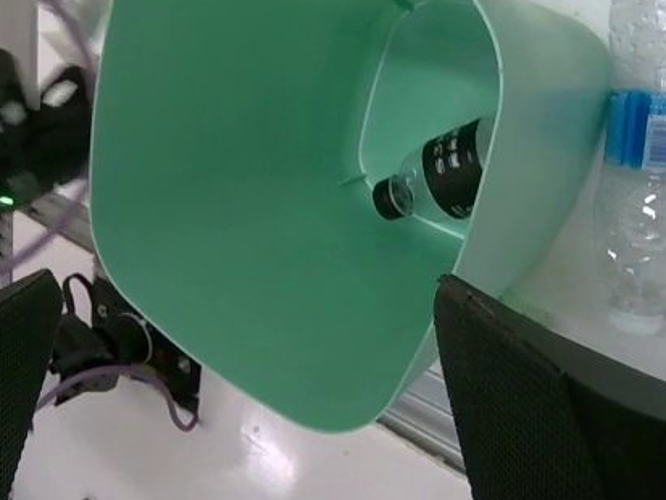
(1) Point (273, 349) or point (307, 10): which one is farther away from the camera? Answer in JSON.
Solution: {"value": "point (307, 10)"}
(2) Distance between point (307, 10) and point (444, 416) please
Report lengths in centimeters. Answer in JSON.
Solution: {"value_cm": 35.3}
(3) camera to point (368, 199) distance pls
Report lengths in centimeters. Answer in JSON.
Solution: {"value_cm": 51.5}
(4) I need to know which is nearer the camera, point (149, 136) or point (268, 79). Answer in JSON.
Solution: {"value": "point (149, 136)"}
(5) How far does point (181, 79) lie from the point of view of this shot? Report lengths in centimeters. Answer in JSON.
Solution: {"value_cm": 35.0}
